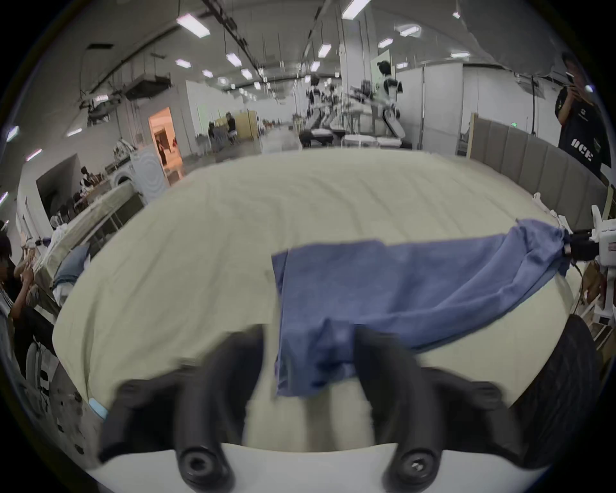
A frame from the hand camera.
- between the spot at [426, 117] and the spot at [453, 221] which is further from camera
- The spot at [426, 117].
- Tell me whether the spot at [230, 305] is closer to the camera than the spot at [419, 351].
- No.
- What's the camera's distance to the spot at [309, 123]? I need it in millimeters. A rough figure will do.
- Approximately 3290 mm.
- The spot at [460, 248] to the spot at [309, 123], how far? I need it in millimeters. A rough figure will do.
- Approximately 4060 mm.
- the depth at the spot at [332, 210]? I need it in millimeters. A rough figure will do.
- Approximately 336 mm.
